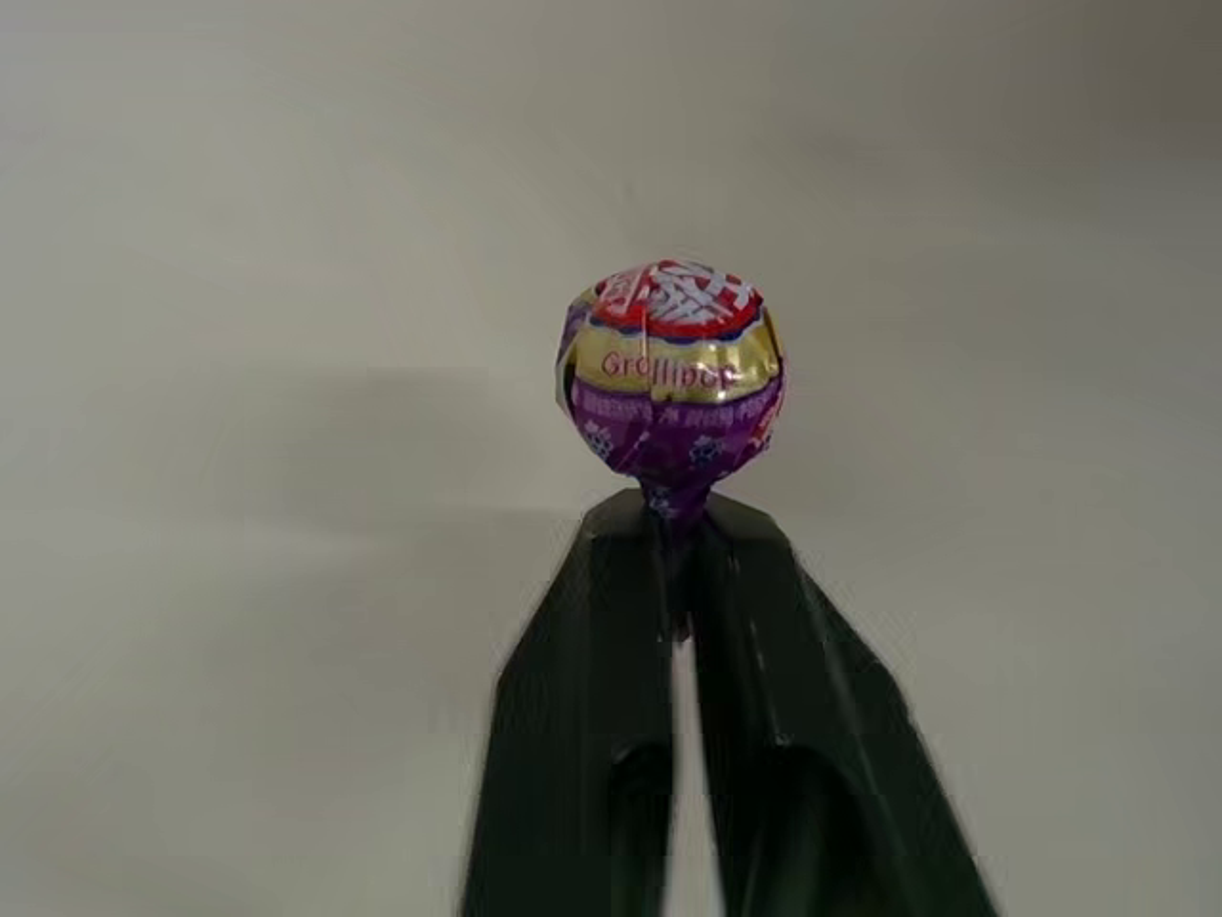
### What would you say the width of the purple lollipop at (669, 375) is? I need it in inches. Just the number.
1.1

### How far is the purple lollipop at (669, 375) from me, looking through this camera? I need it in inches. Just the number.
3.2

